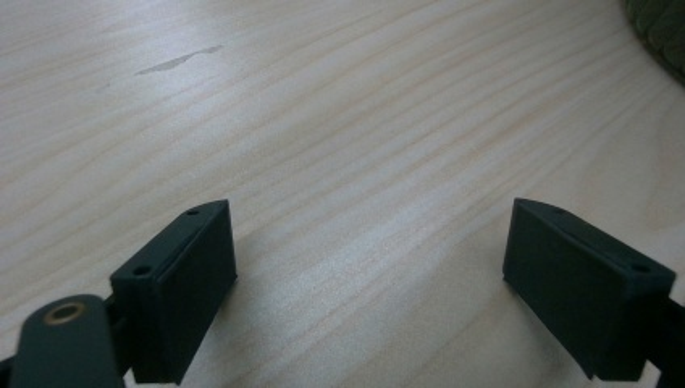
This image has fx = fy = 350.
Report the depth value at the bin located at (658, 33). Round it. Roughly 17 cm
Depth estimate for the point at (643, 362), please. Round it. Roughly 7 cm
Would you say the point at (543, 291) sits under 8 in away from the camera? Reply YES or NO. YES
